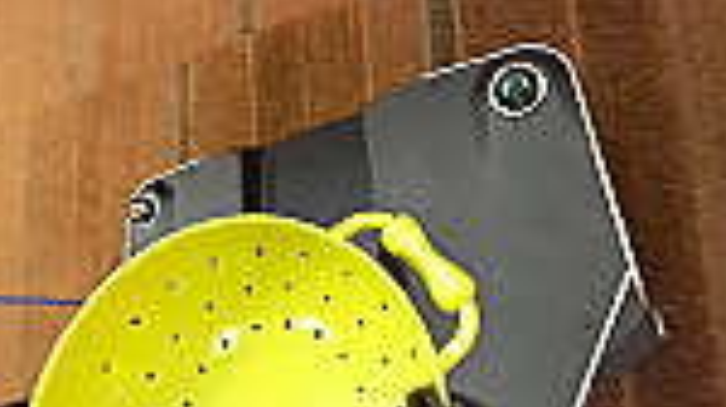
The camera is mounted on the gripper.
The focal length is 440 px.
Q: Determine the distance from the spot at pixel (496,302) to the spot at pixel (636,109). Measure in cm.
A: 42.7 centimeters.
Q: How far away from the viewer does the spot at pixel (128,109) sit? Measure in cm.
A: 110.5 centimeters.
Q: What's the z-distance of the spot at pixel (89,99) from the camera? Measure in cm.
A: 117.1 centimeters.
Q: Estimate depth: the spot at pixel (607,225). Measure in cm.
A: 38.6 centimeters.
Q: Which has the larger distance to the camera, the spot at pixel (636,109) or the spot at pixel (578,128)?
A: The spot at pixel (636,109).
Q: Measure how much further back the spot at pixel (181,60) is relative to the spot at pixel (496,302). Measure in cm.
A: 62.8 centimeters.
